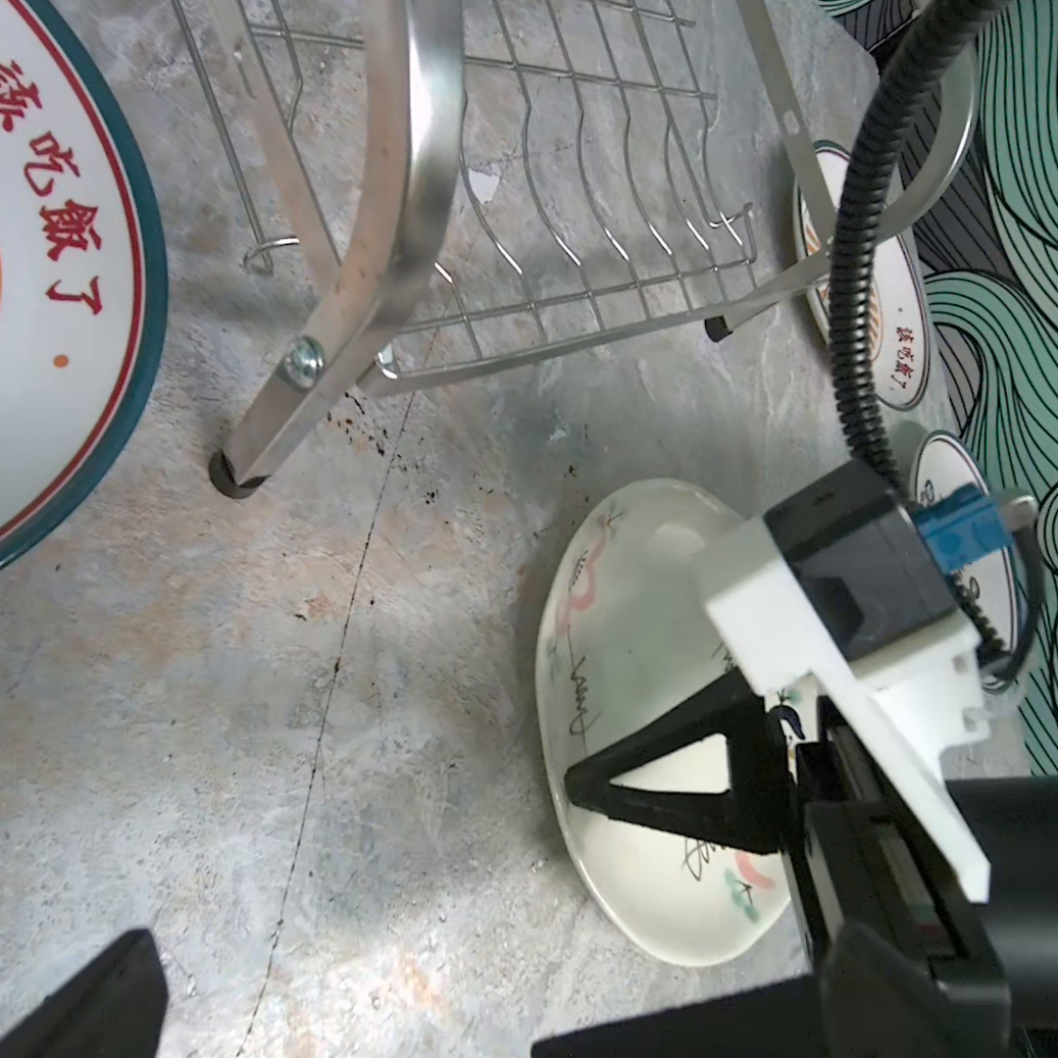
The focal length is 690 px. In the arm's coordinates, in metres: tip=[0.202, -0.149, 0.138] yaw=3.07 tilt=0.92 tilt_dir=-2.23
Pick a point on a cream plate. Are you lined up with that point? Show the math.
Cream plate: pixel (626, 641)
Where the gripper would land if lowered vertically: (212, 857)
Offset right in the picture ≈ 0.176 m
Offset up in the picture ≈ 0.074 m
Picture right, in the arm's axes = (cos(yaw), sin(yaw)) = (cos(3.07), sin(3.07)) = (-0.997, 0.072)
Picture up, in the arm's axes = (-sin(yaw), cos(yaw)) = (-0.072, -0.997)
Move = offset right × picture right + offset up × picture up = 0.176 × (-0.997, 0.072) + 0.074 × (-0.072, -0.997) = (-0.181, -0.061) m
Goal = tip + move = (0.202, -0.149) + (-0.181, -0.061) = (0.021, -0.210) m
Length of the move = √((-0.181)² + (-0.061)²) = 0.191 m
Lined up (within 0.02 m)? 0.191 ≥ 0.02, so no
